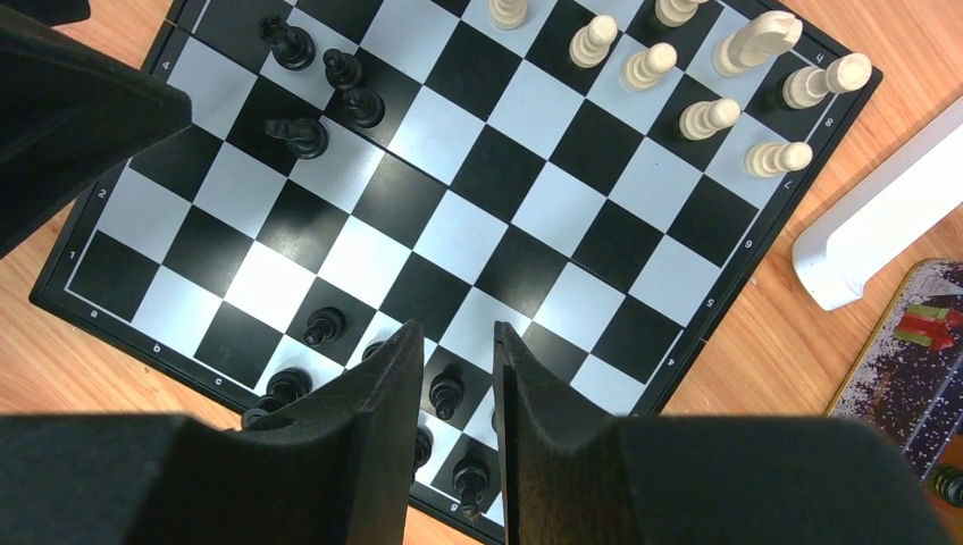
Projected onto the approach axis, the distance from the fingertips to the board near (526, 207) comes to 0.081 metres.
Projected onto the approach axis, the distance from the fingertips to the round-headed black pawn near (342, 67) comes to 0.103 metres.
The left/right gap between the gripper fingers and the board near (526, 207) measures 0.028 metres to the right.
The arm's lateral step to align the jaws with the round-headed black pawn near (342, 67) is 0.047 metres to the left.
